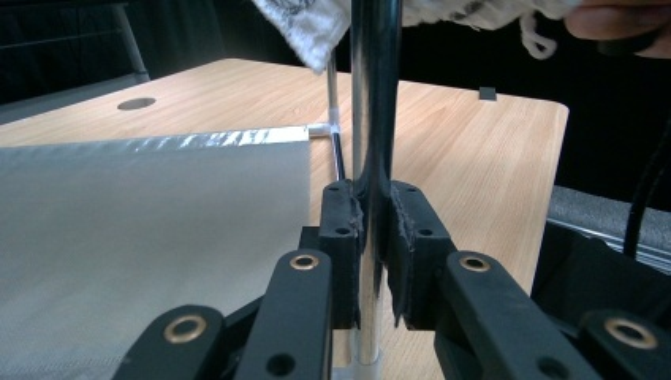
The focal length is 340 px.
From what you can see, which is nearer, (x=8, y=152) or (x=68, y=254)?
(x=68, y=254)

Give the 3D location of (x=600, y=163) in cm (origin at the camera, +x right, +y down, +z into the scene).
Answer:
(95.5, -9.7, 123.0)

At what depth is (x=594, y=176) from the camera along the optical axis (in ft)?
4.143

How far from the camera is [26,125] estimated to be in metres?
0.433

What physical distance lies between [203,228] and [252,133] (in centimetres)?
15.6

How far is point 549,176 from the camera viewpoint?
0.939 feet

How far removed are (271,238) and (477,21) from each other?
0.573 ft

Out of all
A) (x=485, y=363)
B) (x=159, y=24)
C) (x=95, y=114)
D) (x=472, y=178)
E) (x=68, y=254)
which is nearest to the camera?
(x=485, y=363)

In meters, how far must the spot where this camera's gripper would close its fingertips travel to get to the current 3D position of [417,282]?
0.040

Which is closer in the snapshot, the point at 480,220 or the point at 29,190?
the point at 480,220

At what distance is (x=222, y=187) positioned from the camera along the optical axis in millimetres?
292

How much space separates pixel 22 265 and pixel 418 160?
306 millimetres

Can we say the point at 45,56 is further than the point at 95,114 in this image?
Yes

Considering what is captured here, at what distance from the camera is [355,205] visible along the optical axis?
0.308ft

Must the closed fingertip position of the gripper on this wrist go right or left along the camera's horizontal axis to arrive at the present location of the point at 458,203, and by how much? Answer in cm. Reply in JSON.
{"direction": "right", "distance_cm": 8.3}

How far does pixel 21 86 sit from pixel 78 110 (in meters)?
1.442

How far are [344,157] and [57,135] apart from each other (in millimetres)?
347

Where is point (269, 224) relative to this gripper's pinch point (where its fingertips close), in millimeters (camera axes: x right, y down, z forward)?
(-58, 17, 136)

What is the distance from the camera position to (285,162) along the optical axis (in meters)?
0.324

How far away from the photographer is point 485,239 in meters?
0.227

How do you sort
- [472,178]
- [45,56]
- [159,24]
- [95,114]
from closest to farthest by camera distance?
[472,178]
[95,114]
[45,56]
[159,24]

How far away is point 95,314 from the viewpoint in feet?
0.621

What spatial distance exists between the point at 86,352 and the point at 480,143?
1.126ft

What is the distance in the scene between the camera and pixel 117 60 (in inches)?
62.38

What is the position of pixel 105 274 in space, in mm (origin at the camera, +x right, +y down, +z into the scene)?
(-145, 53, 213)

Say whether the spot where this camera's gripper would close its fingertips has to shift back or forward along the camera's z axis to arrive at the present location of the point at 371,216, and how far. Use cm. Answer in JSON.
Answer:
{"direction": "back", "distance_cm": 2.1}

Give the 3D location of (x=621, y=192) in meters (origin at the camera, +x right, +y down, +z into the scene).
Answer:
(1.065, 0.006, 1.272)
